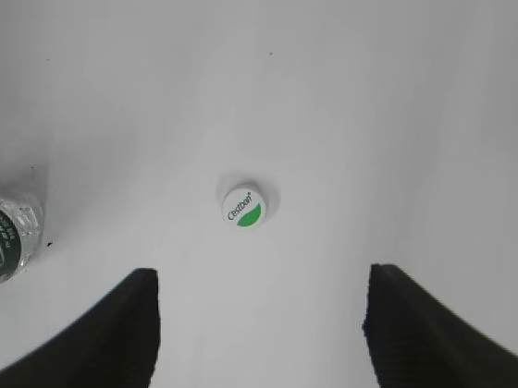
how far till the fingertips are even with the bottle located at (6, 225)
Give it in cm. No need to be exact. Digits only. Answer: 16
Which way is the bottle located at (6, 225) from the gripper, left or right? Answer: left
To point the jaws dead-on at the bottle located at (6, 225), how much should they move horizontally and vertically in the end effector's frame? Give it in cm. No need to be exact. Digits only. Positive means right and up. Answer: [-16, -6]
